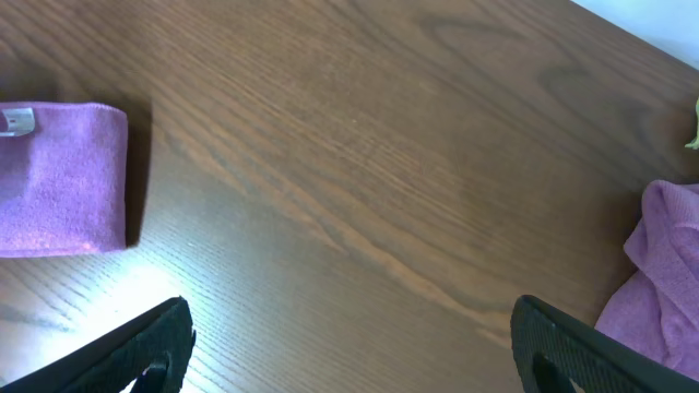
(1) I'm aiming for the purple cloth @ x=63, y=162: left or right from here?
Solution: left
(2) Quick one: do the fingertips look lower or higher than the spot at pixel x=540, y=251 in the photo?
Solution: lower
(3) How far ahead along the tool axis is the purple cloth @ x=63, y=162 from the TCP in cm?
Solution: 19.9 centimetres
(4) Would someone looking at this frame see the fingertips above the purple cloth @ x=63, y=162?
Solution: no
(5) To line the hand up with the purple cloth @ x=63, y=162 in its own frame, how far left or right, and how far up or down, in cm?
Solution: left 23.3 centimetres, down 2.4 centimetres
